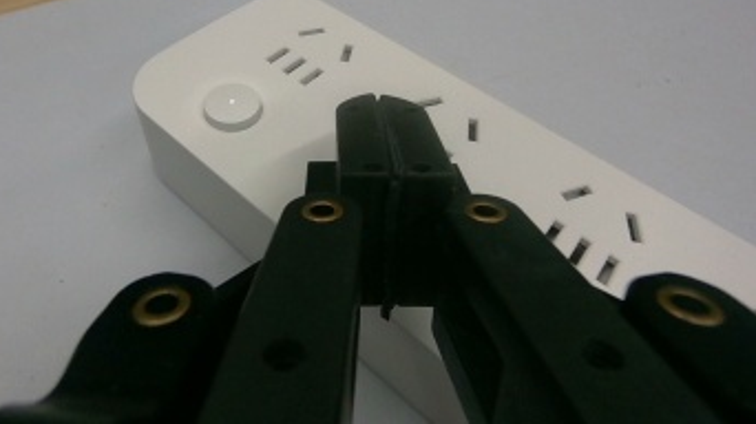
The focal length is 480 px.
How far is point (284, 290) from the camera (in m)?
0.060
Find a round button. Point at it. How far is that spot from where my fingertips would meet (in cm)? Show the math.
Where the fingertips would meet: at (385, 167), depth ≈ 11.2 cm
Round button: at (233, 104), depth ≈ 12.0 cm
Forward = object depth − fingertip depth = 12.0 − 11.2 = 0.8 cm
Right of the fingertips ≈ -3.7 cm
Down from the fingertips ≈ -1.6 cm
Straight-line distance = √(forward² + right² + down²) = √(0.8² + (-3.7)² + (-1.6)²) = 4.1 cm
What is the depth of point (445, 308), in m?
0.079
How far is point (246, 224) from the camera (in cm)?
11.6
